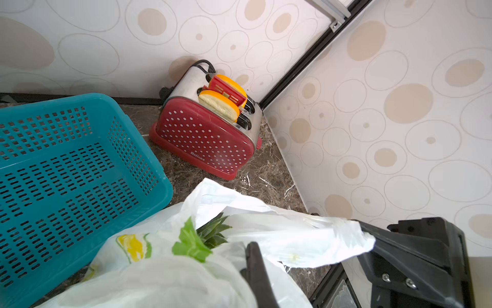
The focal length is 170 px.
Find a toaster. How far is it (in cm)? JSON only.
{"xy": [216, 143], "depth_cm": 42.9}
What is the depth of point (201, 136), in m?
0.418
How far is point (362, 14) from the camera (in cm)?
55.4
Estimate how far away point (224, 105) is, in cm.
38.3
